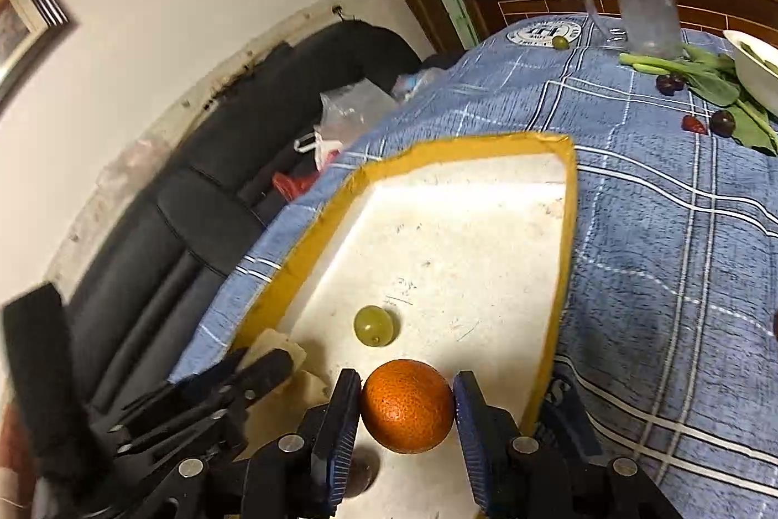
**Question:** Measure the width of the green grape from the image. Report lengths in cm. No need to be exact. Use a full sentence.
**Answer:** The breadth of the green grape is about 3 cm.

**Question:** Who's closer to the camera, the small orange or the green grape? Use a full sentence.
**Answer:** The nearer to the camera, of the small orange and the green grape, is the small orange.

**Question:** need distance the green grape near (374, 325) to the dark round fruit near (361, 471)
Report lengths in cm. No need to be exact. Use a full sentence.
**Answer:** As the crow flies, the green grape to the dark round fruit is 8 cm.

